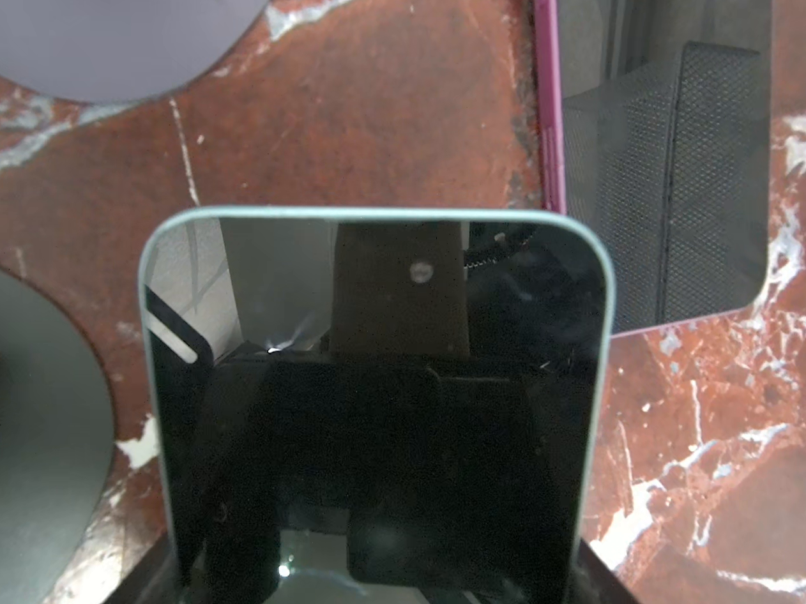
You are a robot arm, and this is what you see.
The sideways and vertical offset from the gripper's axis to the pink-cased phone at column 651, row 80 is 73mm to the right and 84mm up.
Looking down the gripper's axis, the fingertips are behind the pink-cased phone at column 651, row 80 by 63mm.
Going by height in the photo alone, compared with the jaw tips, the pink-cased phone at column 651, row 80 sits higher.
